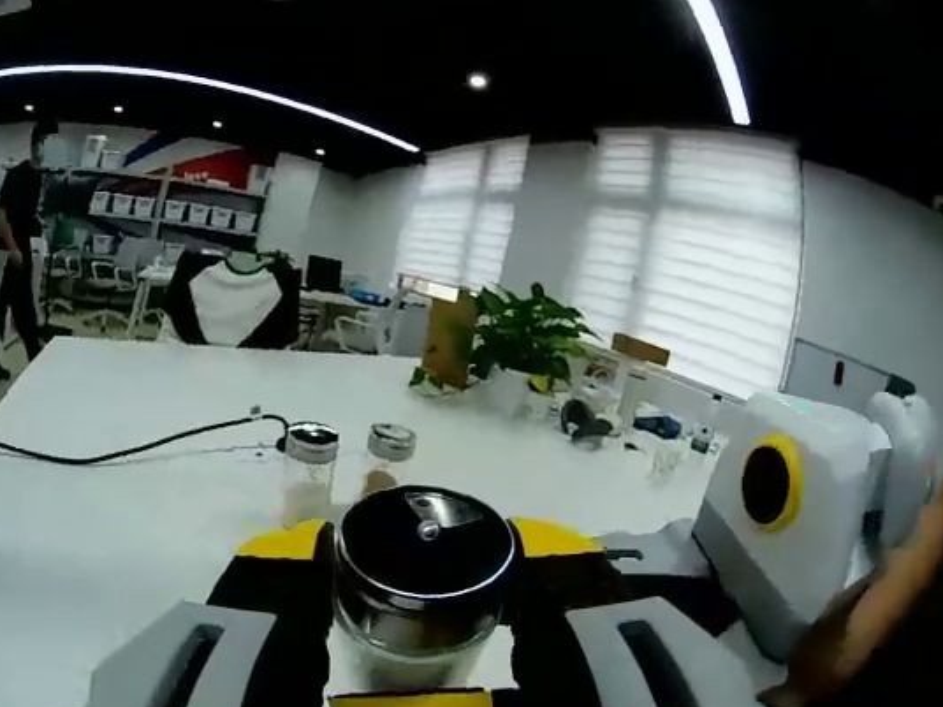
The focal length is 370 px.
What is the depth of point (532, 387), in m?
0.968
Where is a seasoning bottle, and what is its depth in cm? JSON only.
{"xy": [310, 442], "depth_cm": 34.7}
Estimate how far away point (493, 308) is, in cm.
96.6
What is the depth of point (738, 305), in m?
1.648
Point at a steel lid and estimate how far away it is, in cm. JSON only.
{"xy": [416, 540], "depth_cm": 8.4}
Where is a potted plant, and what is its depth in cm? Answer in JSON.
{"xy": [525, 336], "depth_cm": 91.1}
